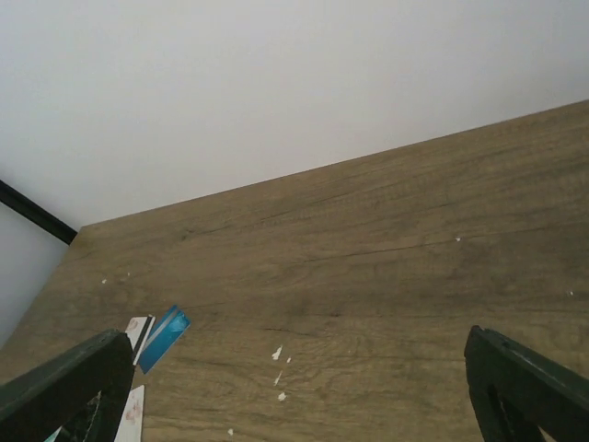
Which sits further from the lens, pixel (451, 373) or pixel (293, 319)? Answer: pixel (293, 319)
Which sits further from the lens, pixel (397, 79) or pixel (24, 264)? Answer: pixel (24, 264)
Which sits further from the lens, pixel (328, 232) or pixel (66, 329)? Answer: pixel (66, 329)
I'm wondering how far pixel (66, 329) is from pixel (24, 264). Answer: about 28.2 centimeters
